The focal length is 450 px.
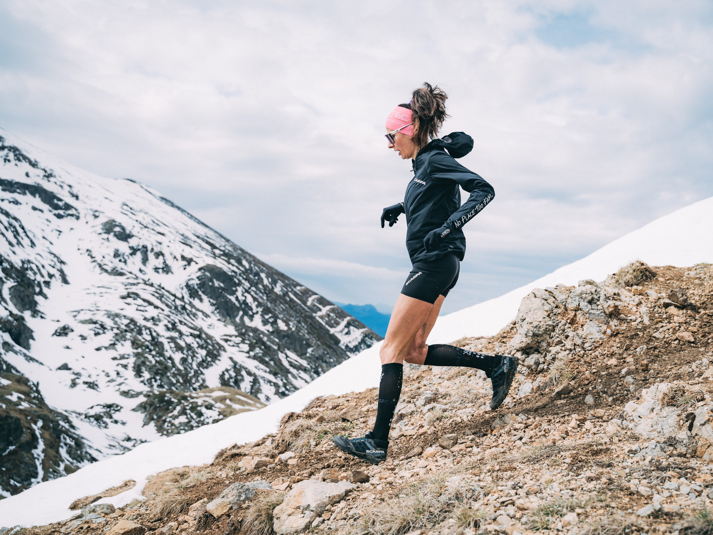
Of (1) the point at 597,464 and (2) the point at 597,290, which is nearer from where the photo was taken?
(1) the point at 597,464

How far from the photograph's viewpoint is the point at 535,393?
518 cm

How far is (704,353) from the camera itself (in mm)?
4540

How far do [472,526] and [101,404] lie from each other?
79629 mm

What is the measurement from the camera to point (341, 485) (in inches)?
152

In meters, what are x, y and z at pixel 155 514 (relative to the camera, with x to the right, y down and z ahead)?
(-2.11, 2.59, 4.79)

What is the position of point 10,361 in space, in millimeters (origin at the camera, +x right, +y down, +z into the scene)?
(-55762, 15145, 74502)

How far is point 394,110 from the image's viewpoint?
14.5 ft

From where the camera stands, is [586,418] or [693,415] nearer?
[693,415]

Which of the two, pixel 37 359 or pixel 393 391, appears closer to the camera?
pixel 393 391

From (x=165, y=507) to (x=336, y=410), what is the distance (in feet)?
9.35

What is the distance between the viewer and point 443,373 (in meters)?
7.02

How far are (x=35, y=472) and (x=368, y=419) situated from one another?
5243cm

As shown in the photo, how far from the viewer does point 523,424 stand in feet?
14.5

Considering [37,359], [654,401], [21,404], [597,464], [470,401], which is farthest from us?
[37,359]

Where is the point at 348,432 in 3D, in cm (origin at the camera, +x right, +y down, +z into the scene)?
(-10, 215, 587)

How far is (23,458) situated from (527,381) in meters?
55.0

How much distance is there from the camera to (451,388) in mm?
6268

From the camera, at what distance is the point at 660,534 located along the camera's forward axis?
2.29m

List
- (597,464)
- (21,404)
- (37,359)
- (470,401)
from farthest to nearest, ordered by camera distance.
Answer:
(37,359), (21,404), (470,401), (597,464)

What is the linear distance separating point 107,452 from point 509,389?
61626mm

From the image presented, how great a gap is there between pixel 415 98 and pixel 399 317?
2092 mm

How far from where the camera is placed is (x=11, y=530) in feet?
18.7
